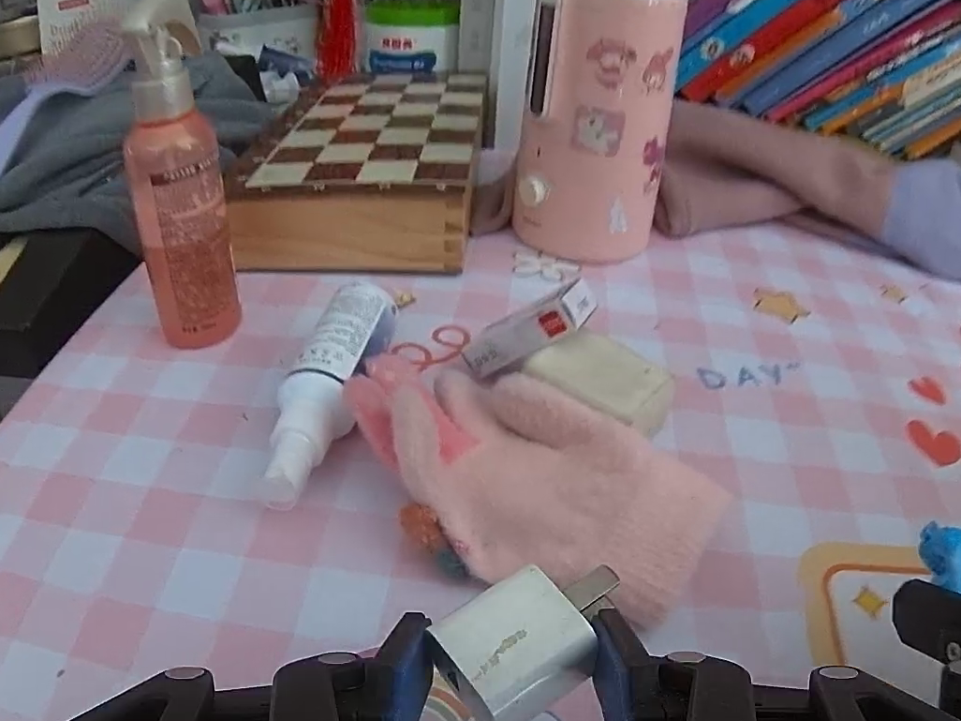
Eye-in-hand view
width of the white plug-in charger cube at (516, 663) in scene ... 0.027 metres
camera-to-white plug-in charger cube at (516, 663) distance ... 0.131 metres
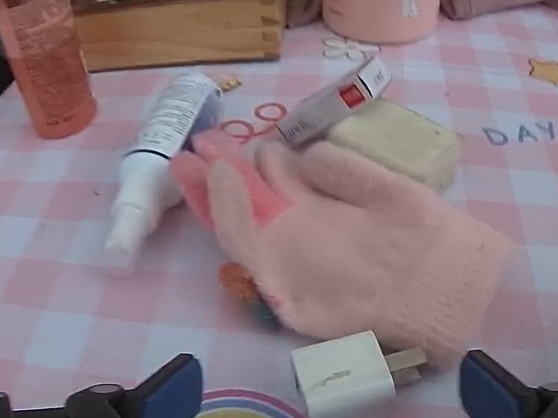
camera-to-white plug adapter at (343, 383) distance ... 0.160 metres
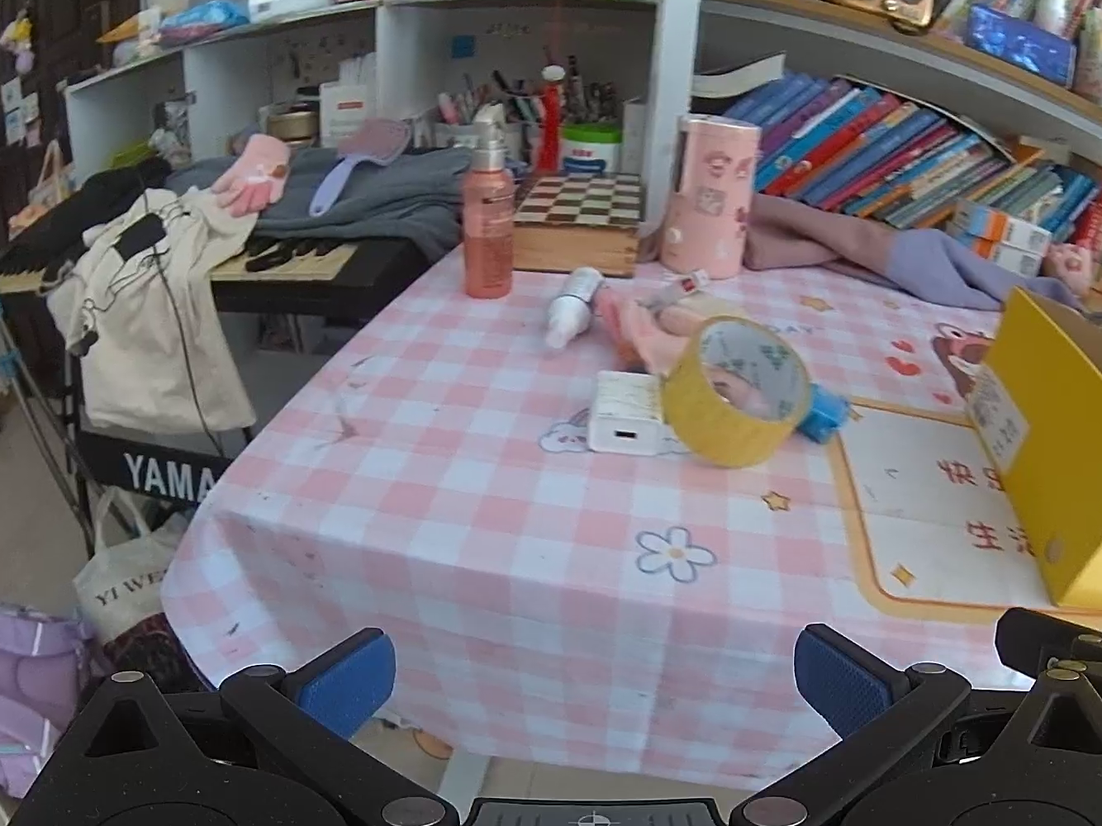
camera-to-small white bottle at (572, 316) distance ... 0.449 metres
